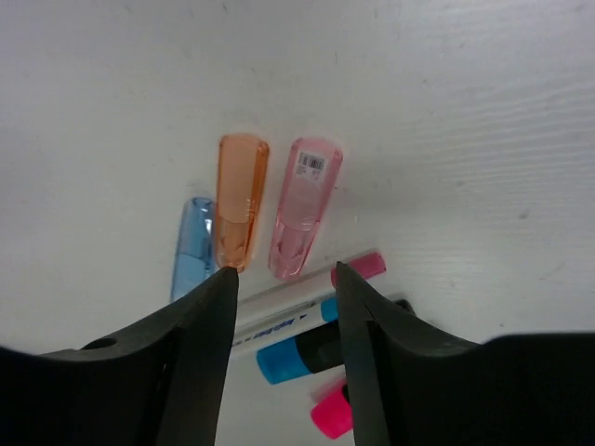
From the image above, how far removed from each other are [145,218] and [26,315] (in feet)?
0.543

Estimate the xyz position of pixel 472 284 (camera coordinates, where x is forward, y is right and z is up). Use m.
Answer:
(0.199, 0.094, -0.032)

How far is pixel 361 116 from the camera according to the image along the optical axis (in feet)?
0.611

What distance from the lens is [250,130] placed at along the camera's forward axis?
20.4 cm

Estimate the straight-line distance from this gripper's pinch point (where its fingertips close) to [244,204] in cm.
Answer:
7.0

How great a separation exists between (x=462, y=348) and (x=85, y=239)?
0.269m

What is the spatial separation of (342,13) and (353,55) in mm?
19

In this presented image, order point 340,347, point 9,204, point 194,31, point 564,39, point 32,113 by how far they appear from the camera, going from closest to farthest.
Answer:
point 564,39 < point 194,31 < point 340,347 < point 32,113 < point 9,204

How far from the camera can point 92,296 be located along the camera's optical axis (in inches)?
10.98

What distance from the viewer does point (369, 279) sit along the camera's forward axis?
0.701 ft

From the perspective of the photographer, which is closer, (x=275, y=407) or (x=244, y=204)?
(x=244, y=204)

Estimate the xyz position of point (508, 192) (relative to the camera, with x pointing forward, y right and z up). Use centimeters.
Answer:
(18.0, 10.3, 1.6)

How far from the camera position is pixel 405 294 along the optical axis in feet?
0.693

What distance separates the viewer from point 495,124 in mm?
172

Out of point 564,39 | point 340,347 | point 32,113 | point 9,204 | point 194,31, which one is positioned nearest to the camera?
point 564,39

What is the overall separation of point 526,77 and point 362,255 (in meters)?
0.116

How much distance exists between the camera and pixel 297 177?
0.194m

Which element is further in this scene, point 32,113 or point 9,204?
point 9,204

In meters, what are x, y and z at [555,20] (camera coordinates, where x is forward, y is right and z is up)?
(0.154, 0.108, 0.087)

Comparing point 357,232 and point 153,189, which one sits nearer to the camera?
point 357,232

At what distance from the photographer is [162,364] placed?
0.070 metres

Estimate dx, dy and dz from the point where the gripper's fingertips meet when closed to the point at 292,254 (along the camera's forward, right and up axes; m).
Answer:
(0.065, 0.001, 0.003)

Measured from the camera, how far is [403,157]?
0.187m

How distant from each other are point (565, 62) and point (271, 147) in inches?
5.58

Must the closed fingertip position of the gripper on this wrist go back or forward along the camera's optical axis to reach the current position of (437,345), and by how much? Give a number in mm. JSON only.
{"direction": "back", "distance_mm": 80}

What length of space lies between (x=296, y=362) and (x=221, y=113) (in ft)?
0.510

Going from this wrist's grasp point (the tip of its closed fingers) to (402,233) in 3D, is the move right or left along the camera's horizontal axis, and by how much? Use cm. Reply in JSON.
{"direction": "right", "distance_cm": 6.1}
